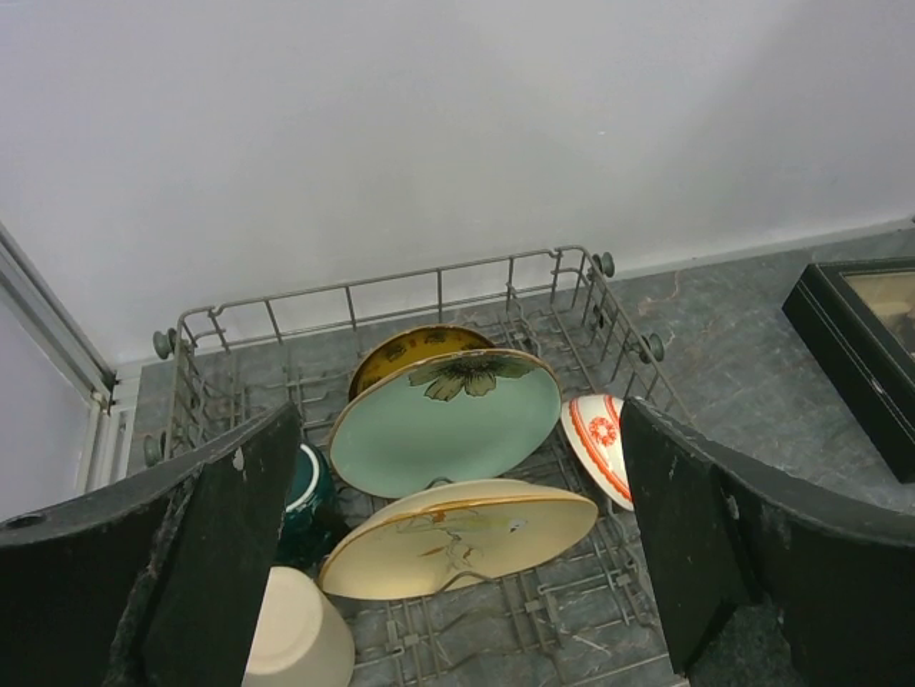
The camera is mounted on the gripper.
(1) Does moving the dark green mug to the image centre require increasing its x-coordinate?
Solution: Yes
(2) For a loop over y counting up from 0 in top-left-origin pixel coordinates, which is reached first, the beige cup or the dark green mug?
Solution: The dark green mug
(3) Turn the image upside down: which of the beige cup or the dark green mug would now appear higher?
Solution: The beige cup
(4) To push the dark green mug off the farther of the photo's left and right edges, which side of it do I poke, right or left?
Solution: Left
